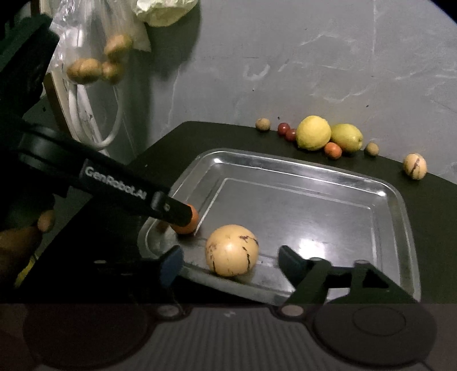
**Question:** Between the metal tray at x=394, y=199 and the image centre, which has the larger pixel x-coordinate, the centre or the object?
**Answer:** the object

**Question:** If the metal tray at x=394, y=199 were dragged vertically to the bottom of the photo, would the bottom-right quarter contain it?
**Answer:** yes

